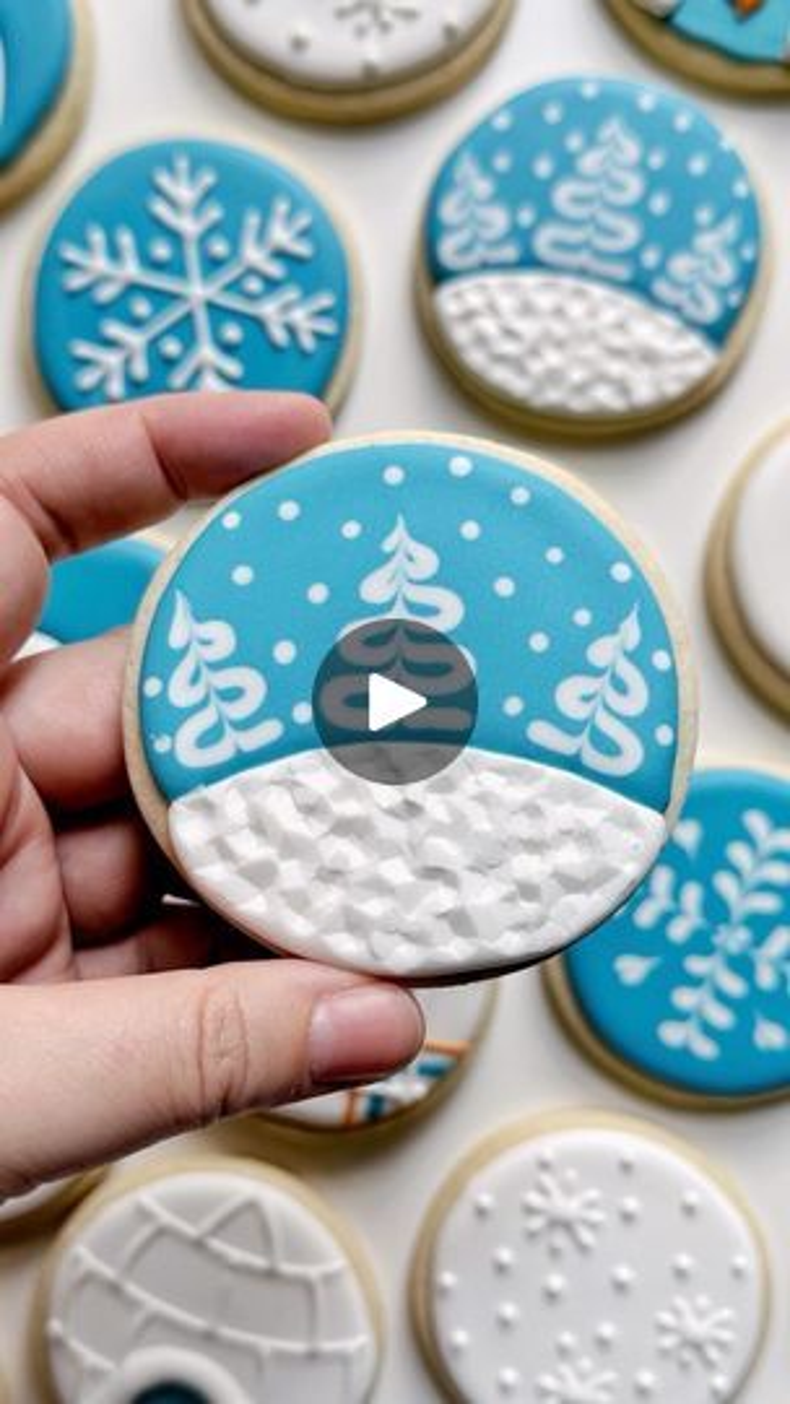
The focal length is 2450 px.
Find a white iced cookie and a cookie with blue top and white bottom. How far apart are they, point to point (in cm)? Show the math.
White iced cookie: at (588, 1272), depth: about 47.3 cm
Cookie with blue top and white bottom: at (518, 763), depth: about 36.7 cm
Gap across the image: about 10.3 cm
Depth gap = 47.3 - 36.7 = 10.6 cm
Total distance = sqrt(gap across the image^2 + depth gap^2) = sqrt(10.3^2 + 10.6^2) = 14.8 cm
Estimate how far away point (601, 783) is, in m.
0.368
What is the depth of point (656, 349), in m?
0.475
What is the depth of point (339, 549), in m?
0.372
